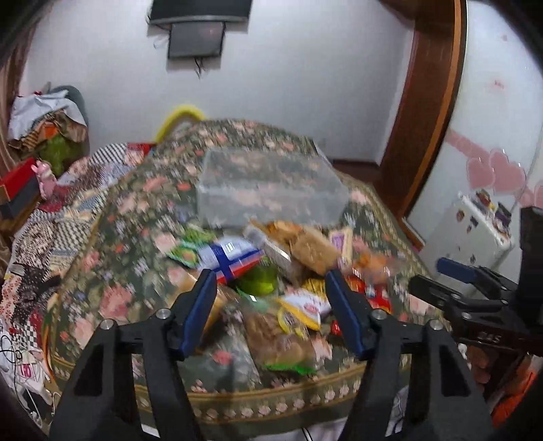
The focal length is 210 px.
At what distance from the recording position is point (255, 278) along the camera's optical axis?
25.2cm

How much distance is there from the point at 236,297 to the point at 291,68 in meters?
1.756

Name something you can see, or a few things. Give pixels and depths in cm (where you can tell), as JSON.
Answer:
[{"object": "floral-covered table", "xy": [135, 217], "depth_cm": 32.6}, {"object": "clear plastic box", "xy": [271, 189]}, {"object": "blue-and-white packet", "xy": [230, 257], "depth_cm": 22.2}, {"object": "small white fridge", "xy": [468, 231]}]

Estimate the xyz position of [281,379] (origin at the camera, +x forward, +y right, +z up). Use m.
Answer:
(0.165, 0.009, -0.162)

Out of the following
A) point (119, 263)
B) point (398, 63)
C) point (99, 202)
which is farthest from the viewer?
point (398, 63)

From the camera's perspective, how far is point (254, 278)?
0.252 m

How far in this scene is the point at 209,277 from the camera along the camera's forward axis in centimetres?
10.2

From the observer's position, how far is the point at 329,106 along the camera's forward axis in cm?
168.0

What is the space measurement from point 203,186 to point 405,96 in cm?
236.4

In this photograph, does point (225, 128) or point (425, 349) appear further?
point (225, 128)

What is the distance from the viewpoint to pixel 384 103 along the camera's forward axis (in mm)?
1773

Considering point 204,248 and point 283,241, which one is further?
point 283,241

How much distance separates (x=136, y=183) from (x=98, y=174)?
2.134 ft

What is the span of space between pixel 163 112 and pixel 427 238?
2.126m

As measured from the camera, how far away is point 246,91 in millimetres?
1406

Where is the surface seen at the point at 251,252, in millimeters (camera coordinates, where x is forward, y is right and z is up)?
(225, -23, -36)

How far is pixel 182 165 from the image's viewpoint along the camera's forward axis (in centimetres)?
52.2

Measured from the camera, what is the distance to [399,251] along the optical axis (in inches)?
14.05
